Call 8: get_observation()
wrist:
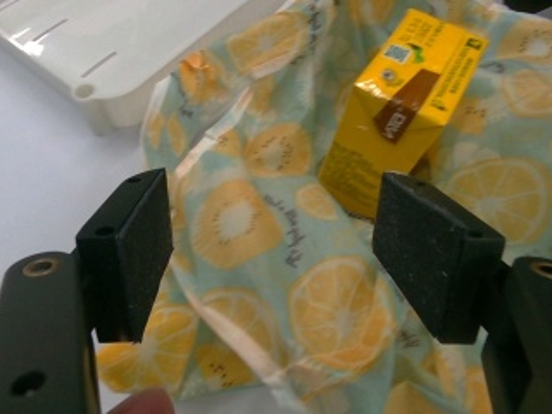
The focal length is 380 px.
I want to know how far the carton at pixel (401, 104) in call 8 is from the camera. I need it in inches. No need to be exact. 6
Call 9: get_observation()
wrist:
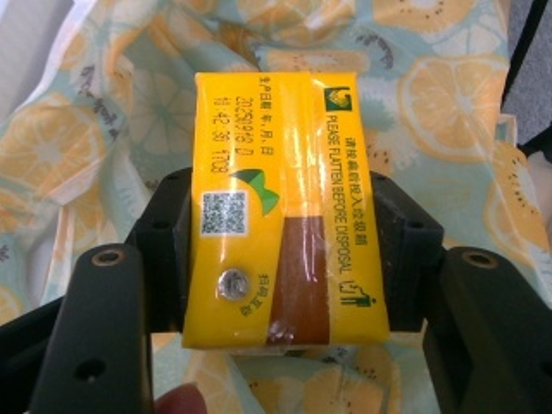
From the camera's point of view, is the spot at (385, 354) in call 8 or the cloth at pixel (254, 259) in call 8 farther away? cloth at pixel (254, 259) in call 8
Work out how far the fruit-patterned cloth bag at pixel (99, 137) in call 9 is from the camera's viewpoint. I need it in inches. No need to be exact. 5
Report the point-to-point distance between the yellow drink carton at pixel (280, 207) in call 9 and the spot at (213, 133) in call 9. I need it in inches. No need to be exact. 1
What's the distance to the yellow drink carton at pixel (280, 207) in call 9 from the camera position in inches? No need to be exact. 4
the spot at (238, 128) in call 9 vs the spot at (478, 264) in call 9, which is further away spot at (238, 128) in call 9
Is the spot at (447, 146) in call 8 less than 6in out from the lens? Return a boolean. false
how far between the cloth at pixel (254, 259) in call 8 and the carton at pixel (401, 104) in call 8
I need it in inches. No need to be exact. 3
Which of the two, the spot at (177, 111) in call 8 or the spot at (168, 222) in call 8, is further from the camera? spot at (177, 111) in call 8
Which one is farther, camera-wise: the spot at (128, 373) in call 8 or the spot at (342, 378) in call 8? spot at (128, 373) in call 8
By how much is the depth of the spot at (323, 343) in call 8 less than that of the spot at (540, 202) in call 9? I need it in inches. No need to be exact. 8
